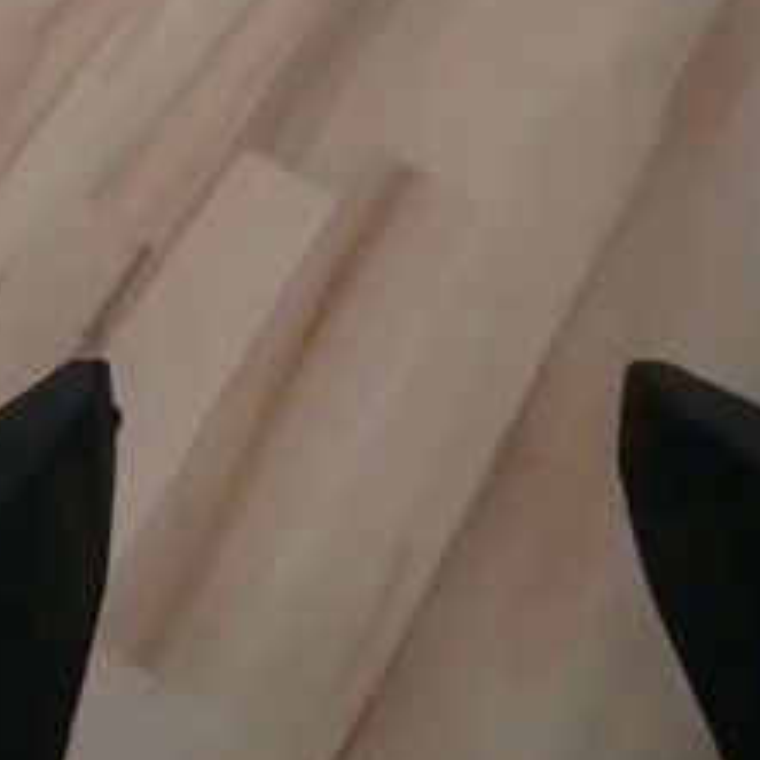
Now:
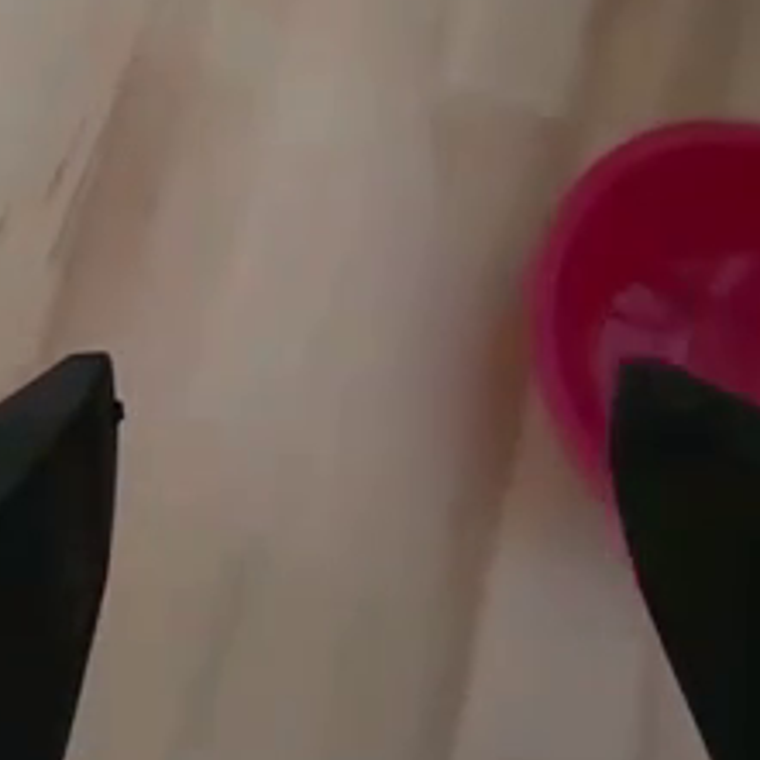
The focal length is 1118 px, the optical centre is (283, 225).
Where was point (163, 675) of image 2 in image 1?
hidden
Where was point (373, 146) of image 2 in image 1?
out of view
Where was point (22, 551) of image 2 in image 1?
on the gripper
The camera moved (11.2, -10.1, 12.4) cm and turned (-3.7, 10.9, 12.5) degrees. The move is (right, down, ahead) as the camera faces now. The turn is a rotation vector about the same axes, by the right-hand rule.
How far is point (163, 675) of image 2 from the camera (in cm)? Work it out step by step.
Same point in image 1: hidden, so can't triangulate
Estimated depth: about 29.0 cm
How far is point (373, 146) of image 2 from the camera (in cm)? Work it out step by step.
Same point in image 1: out of view, so can't triangulate
Estimated depth: about 33.9 cm
